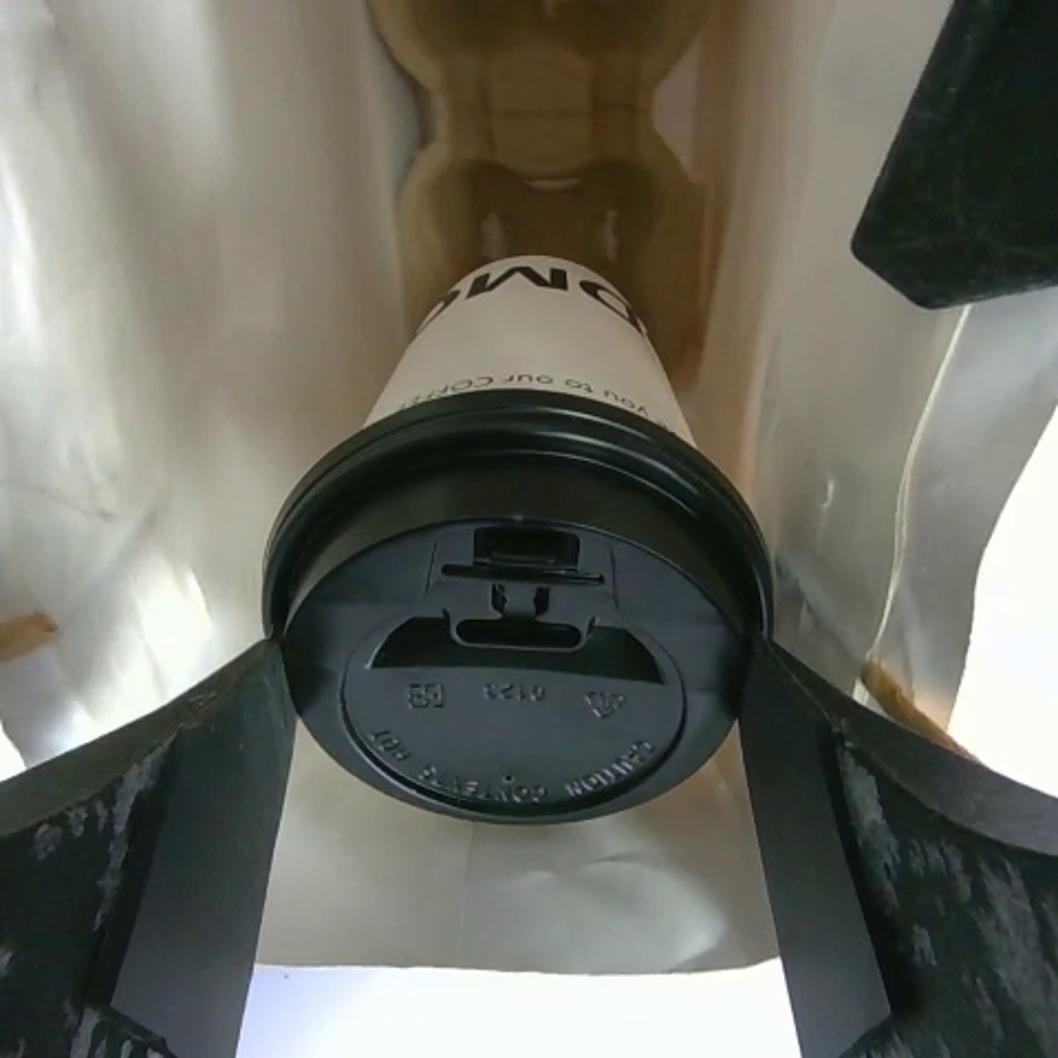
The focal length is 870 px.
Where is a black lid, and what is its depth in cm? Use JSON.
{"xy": [516, 583], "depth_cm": 12.2}
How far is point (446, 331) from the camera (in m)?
0.18
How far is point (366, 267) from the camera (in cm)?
22.3
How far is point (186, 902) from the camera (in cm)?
9.7
